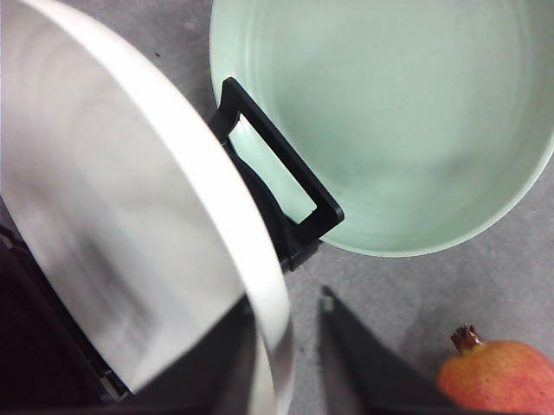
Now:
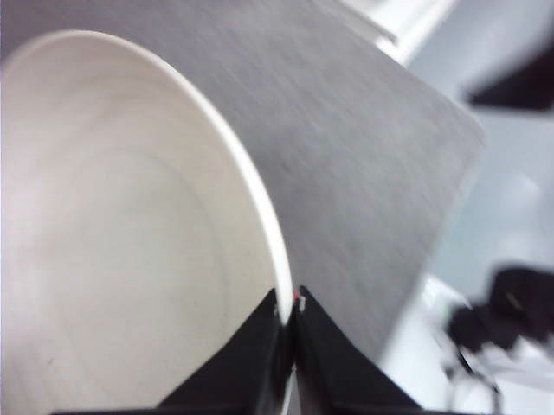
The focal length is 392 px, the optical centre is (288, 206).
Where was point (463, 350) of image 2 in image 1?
out of view
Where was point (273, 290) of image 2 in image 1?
on the gripper
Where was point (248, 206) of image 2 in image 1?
moved
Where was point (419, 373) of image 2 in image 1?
out of view
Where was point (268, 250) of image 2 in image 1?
moved
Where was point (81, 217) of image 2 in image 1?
out of view
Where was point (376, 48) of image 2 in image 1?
out of view
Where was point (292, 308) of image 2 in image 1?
on the gripper
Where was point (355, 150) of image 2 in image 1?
out of view
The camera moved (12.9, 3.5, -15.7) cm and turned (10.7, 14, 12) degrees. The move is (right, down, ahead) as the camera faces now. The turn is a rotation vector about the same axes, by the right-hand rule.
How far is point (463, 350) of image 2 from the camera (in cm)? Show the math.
Match in image 1: out of view, so can't triangulate
Depth by eye ≈ 50.3 cm
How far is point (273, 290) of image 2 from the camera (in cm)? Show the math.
Match in image 1: it moves with the camera, so can't triangulate
Depth by eye ≈ 12.0 cm
